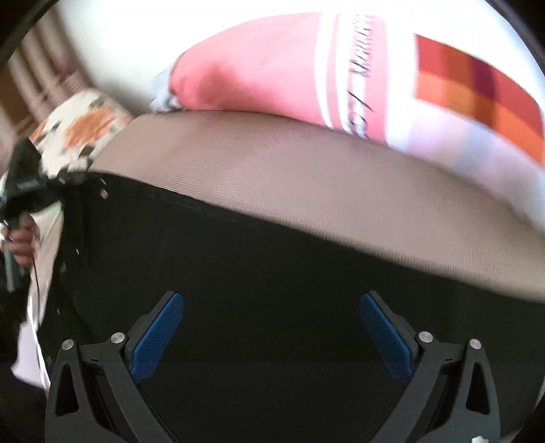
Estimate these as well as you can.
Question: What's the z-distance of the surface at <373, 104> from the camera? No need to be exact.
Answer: Approx. 15 cm.

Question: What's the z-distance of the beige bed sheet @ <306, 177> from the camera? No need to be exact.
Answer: Approx. 21 cm.

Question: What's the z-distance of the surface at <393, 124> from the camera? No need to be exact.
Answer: Approx. 16 cm.

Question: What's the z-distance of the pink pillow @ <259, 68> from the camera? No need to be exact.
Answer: Approx. 20 cm.

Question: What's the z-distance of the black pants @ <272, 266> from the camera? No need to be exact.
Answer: Approx. 17 cm.

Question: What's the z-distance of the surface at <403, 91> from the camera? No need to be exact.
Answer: Approx. 13 cm.

